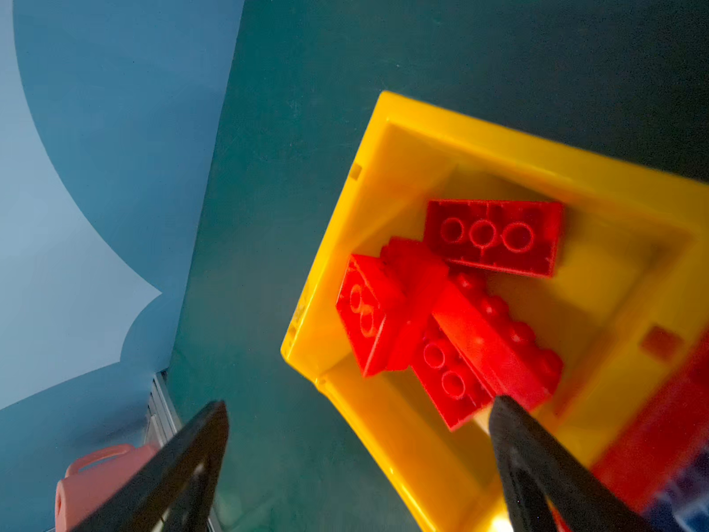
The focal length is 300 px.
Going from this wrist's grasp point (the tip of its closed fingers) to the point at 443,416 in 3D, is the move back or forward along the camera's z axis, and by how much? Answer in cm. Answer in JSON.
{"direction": "forward", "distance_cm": 5.7}

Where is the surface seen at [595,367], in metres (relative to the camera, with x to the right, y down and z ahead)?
(0.071, 0.028, 0.092)

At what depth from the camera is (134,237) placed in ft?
1.375

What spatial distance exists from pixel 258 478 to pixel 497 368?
0.993 ft

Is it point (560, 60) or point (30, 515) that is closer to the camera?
point (560, 60)

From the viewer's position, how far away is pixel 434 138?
11.4 cm

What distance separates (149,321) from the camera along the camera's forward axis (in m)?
0.495

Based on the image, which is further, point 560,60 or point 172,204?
point 172,204

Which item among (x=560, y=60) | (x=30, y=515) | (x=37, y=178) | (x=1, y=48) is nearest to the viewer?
(x=560, y=60)

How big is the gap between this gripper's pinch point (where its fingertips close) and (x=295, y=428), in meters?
0.217

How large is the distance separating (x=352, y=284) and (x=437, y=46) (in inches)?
6.18

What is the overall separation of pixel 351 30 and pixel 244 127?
176 mm

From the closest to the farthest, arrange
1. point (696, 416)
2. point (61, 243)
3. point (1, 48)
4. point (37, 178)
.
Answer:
point (696, 416), point (1, 48), point (37, 178), point (61, 243)

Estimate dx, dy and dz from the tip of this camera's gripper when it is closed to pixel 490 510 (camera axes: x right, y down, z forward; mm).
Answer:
(57, 45, 27)

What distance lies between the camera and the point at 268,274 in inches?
12.39

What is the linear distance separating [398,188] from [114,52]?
0.390m

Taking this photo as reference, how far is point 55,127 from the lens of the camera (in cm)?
31.8

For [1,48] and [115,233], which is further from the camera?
[115,233]

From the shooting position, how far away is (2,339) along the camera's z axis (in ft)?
1.273

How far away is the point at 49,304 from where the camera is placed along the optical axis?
40.0cm

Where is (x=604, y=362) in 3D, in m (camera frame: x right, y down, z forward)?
(0.071, 0.026, 0.089)

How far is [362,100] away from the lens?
229 mm

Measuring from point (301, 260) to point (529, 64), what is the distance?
210 mm

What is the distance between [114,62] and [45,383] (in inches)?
17.64

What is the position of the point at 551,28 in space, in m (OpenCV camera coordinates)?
(0.100, -0.113, 0.147)

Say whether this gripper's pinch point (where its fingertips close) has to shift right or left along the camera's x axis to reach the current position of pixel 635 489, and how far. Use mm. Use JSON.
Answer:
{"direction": "right", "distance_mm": 74}

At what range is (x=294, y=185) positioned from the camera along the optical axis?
285mm
